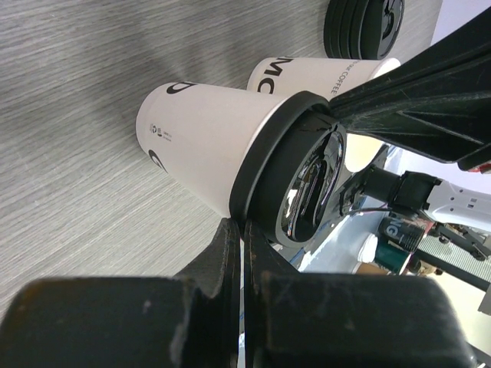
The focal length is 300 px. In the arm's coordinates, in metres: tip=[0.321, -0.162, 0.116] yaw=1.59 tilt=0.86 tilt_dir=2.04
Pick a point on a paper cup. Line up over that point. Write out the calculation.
Paper cup: pixel (219, 138)
Going straight down, the gripper lands at: (199, 198)
Gap right in the picture: about 0.005 m
Gap up in the picture: about 0.038 m
Picture right, in the arm's axes = (cos(yaw), sin(yaw)) = (cos(1.59), sin(1.59)) = (-0.019, 1.000)
Picture up, in the arm's axes = (-sin(yaw), cos(yaw)) = (-1.000, -0.019)
Move = gap right * picture right + gap up * picture up = 0.005 * (-0.019, 1.000) + 0.038 * (-1.000, -0.019) = (-0.038, 0.004) m
Goal = tip + move = (0.321, -0.162) + (-0.038, 0.004) = (0.283, -0.158) m
Length of the move = sqrt((-0.038)^2 + 0.004^2) = 0.038 m
Lined up already (within 0.02 m)? 0.038 >= 0.02, so no
